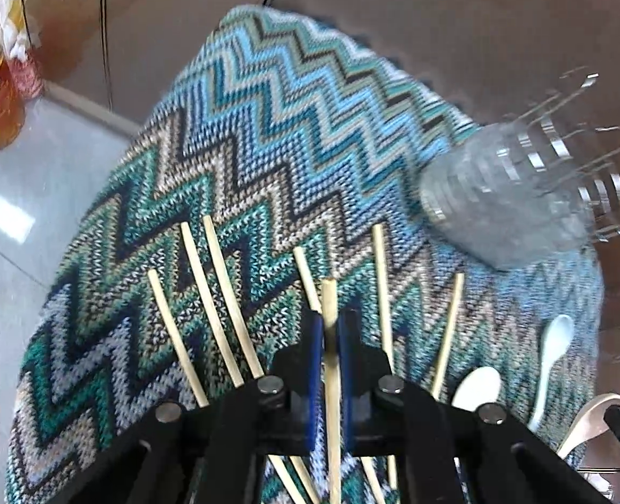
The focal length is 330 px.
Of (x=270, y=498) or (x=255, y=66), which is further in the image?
(x=255, y=66)

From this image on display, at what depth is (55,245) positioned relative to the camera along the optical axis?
0.53m

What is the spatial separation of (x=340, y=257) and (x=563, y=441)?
14.66 inches

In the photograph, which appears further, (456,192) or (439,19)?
(439,19)

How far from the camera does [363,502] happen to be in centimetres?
17.6

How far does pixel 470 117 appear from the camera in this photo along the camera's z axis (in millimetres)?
340

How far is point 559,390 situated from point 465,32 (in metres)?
0.41

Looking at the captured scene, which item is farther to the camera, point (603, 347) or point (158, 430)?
point (603, 347)

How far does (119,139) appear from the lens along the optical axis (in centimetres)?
62.9

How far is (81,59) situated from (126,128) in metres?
0.20

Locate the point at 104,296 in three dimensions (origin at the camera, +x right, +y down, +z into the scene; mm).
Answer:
(-115, 26, 158)

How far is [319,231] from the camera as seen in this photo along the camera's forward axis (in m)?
0.22

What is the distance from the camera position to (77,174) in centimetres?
57.5

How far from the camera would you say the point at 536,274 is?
302 millimetres

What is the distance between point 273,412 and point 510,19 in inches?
13.87

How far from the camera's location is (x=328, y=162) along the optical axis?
0.781 ft

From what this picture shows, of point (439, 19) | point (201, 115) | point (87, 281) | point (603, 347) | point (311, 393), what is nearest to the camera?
point (311, 393)

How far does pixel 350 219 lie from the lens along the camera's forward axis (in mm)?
232

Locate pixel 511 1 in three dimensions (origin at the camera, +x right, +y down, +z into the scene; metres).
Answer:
(0.182, -0.229, 0.192)

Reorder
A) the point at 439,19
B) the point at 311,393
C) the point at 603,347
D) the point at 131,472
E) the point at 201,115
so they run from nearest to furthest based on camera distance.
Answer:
the point at 131,472 → the point at 311,393 → the point at 201,115 → the point at 439,19 → the point at 603,347

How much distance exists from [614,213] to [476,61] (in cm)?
20.7

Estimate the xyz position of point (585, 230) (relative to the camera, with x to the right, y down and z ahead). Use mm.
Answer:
(219, -14, 195)

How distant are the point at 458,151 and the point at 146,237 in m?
0.22
